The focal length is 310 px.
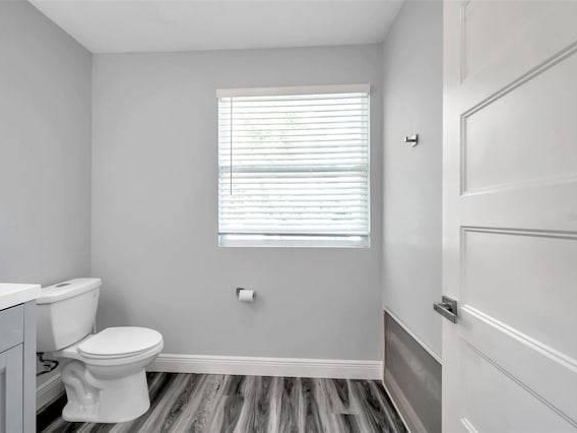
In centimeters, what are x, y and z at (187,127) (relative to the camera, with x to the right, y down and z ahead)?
(-75, -66, 229)

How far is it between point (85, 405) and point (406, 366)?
6.11 feet

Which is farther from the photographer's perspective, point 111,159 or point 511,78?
point 111,159

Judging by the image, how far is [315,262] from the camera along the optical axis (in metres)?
2.27

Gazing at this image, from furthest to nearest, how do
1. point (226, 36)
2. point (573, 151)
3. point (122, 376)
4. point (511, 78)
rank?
1. point (226, 36)
2. point (122, 376)
3. point (511, 78)
4. point (573, 151)

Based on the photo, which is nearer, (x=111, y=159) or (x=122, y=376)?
(x=122, y=376)

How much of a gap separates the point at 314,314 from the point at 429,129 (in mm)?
1459

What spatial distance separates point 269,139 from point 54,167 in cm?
143

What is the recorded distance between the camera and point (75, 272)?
215cm

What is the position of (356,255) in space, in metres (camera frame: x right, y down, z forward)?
(0.48, 0.28, 2.26)

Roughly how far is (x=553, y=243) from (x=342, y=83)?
1930 mm

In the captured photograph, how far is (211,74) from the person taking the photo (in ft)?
7.50

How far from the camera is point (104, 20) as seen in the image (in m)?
1.93

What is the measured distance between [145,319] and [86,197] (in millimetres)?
1013

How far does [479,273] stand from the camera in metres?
0.84

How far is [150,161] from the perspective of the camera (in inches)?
90.6

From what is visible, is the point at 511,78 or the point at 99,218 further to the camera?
the point at 99,218

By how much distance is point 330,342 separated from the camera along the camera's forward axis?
2271 millimetres

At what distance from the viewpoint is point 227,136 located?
2314 millimetres

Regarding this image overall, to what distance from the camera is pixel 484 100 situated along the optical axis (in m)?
0.81

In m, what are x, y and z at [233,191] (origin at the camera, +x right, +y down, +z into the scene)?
(-0.42, -0.19, 2.31)

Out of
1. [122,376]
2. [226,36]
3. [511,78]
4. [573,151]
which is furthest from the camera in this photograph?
[226,36]

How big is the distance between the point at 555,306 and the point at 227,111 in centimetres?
217
